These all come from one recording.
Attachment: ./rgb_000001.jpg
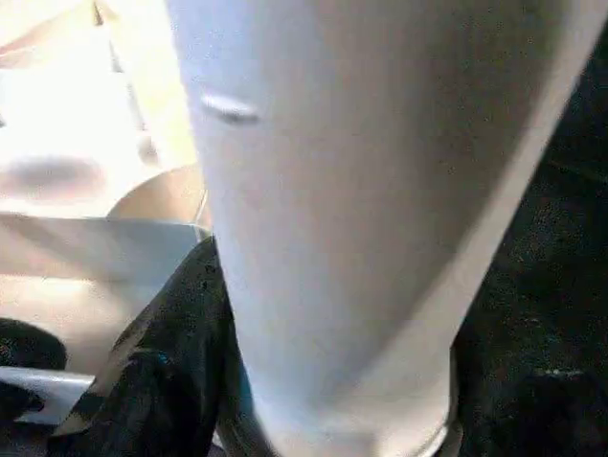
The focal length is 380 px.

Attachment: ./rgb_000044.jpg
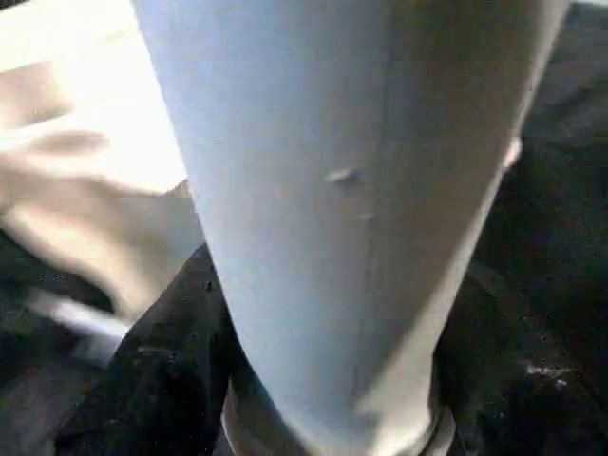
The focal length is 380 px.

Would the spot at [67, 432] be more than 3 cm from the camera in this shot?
Yes.

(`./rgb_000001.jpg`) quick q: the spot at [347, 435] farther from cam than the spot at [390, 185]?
Yes.

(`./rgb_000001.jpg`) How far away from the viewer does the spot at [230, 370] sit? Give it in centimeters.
About 8.1 cm.

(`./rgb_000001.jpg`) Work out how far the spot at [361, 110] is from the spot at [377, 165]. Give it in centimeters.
I'd say 0.7 cm.

